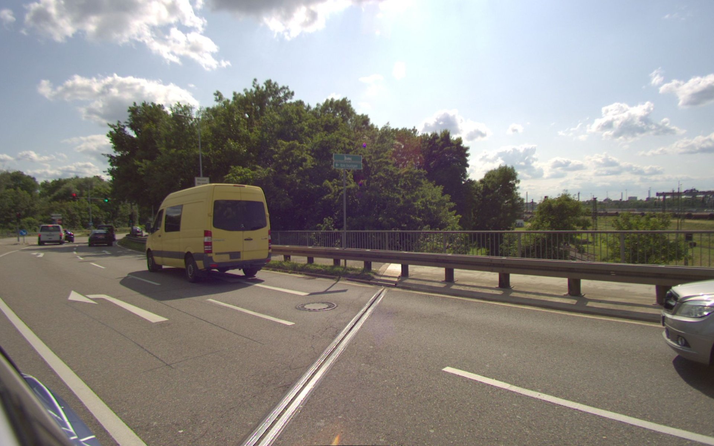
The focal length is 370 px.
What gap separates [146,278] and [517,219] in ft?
195

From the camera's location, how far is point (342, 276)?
34.5ft

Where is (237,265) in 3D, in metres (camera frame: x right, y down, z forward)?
(-2.85, 1.06, 9.28)

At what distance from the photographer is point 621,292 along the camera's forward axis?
704 cm

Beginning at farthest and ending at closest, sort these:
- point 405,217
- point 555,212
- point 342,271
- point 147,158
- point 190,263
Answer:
point 555,212
point 147,158
point 405,217
point 342,271
point 190,263

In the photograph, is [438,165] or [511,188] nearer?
[438,165]

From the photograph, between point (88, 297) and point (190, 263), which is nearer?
point (88, 297)

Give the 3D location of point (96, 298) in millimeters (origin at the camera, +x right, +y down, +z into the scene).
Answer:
(-5690, 1664, 8282)

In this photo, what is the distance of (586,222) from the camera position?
34643 mm

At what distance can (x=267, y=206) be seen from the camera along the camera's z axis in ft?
33.2

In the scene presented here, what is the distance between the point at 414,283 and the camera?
29.9 feet

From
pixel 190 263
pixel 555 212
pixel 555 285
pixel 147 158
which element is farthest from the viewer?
pixel 555 212

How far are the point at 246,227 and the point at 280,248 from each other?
3.83 feet

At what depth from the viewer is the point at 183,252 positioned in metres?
10.4

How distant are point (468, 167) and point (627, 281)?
160ft

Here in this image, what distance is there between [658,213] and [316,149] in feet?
64.3

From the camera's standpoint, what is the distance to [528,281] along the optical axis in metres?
8.55

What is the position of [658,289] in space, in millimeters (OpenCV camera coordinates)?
(5905, 1268, 7126)

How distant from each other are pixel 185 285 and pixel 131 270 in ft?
18.1

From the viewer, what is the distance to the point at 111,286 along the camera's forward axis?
1018 centimetres

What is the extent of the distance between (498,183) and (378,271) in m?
61.3

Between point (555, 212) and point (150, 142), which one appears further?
point (555, 212)

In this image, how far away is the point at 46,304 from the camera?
25.3 feet
